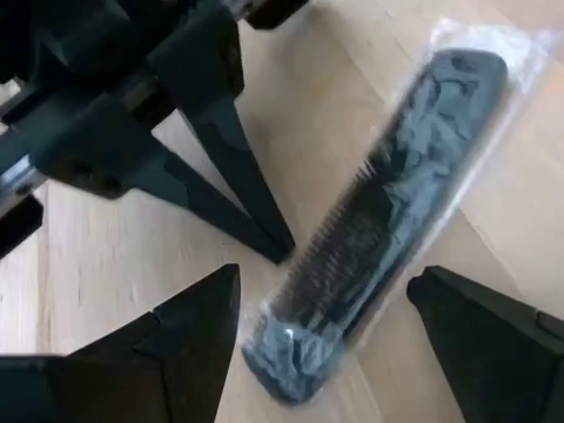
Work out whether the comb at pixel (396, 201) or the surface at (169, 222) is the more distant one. The surface at (169, 222).
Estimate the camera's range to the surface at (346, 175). Approx. 4.9 in.
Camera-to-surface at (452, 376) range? Approx. 3.4 in.
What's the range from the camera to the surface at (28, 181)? Approx. 5.2 in.
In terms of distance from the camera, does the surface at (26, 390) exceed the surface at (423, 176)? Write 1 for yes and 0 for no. 0
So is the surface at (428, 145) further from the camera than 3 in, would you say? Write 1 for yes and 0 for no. 1
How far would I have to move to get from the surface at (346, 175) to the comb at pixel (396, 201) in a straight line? Approx. 0.8 in.
